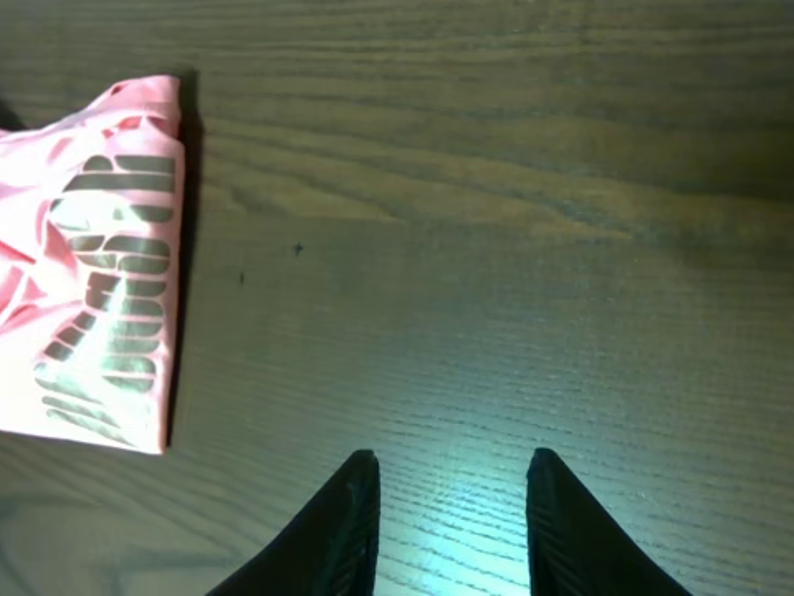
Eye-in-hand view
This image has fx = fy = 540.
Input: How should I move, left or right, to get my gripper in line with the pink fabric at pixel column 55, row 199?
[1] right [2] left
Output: 2
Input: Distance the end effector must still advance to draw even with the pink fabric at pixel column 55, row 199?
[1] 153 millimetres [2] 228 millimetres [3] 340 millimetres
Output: 2
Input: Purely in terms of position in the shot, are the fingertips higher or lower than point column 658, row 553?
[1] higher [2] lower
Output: 1
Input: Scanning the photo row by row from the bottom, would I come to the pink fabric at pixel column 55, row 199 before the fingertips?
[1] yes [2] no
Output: 2
